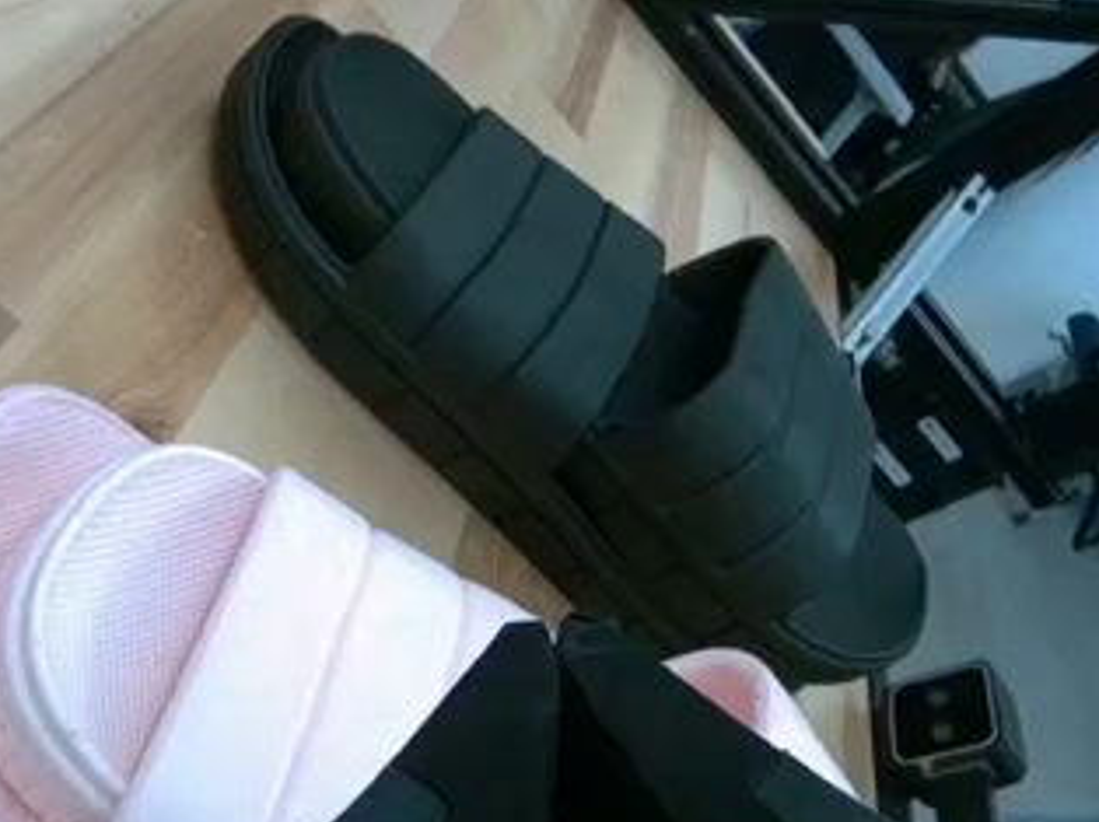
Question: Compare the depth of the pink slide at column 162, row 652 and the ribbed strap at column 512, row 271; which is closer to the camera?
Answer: pink slide

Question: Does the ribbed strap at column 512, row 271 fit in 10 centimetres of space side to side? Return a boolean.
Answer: True

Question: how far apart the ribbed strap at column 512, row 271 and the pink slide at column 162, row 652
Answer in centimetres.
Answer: 17.1

